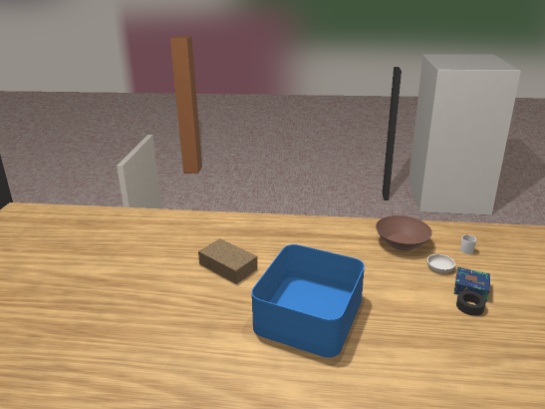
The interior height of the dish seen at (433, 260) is 13 millimeters.
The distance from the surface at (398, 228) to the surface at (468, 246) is 166 millimeters.
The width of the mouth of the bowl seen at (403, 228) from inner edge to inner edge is 126 millimeters.
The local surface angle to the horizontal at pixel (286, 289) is 1°.
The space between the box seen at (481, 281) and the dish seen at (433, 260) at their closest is 13 millimeters.
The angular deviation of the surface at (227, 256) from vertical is 90°.
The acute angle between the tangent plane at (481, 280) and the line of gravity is 90°.
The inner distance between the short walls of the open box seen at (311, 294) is 187 millimeters.
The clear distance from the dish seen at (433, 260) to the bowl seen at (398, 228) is 31 millimeters.
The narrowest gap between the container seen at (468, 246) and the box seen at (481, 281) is 100 millimeters.
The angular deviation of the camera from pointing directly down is 62°.
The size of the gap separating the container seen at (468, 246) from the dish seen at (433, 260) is 60 millimeters.
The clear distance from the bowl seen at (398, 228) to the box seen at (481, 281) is 94 millimeters.
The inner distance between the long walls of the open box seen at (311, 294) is 167 millimeters.
